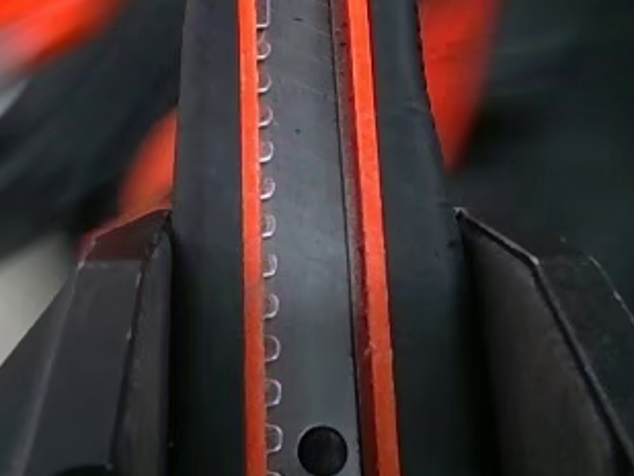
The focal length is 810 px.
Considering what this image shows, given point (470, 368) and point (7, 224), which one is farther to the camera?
point (7, 224)

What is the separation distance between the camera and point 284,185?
0.306ft

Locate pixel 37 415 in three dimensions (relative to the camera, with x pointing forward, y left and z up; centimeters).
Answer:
(6.0, 2.1, -1.3)

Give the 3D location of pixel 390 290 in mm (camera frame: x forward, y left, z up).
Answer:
(85, -7, -5)

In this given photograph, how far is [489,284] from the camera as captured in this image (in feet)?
0.275

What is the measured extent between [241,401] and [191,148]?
0.032 meters

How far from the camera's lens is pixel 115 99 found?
18.7 centimetres

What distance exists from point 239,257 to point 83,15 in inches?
5.42

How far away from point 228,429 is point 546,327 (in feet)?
0.103

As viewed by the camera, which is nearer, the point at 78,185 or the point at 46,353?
the point at 46,353

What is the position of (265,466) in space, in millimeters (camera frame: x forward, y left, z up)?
(78, 5, -22)

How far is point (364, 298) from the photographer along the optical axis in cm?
8.6

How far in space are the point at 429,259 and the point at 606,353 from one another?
0.079 ft

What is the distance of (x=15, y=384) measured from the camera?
67 mm

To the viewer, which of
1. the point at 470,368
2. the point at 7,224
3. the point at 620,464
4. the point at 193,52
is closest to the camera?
the point at 620,464

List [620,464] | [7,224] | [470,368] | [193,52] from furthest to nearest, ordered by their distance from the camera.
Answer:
[7,224] > [193,52] > [470,368] > [620,464]

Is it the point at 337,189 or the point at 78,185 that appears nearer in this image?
the point at 337,189

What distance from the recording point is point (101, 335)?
6.8 centimetres

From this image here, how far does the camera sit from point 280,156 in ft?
0.312

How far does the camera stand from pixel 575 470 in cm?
6.5

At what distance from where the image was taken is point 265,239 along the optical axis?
90mm
